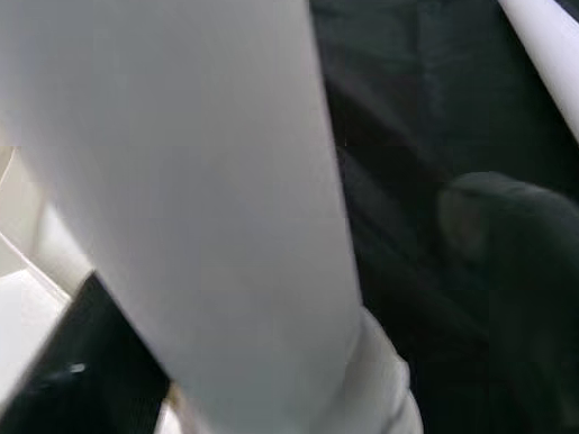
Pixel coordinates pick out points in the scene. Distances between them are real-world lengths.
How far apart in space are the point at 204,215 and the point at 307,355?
28mm

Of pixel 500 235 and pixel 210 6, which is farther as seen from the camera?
pixel 500 235

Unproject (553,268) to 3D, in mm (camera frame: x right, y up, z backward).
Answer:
(38, -7, -68)

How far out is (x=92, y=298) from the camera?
0.223 ft

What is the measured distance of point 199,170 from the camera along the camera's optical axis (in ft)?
0.187

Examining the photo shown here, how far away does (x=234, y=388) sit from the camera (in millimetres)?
71

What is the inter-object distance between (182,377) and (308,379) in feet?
0.065

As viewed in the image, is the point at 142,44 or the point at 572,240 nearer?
the point at 142,44

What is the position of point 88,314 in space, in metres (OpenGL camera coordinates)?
(-0.029, -0.014, -0.065)

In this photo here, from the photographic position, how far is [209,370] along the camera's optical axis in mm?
69

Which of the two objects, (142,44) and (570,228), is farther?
(570,228)

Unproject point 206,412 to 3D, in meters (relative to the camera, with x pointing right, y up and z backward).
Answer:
(-0.014, -0.032, -0.075)

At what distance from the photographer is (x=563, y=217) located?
0.071 meters

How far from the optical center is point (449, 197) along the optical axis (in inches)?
3.70

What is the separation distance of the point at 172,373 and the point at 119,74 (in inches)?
1.82

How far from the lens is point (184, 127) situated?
53 millimetres

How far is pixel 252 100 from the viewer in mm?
53

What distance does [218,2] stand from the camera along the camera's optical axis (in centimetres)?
4.7

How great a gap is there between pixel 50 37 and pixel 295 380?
0.057 metres
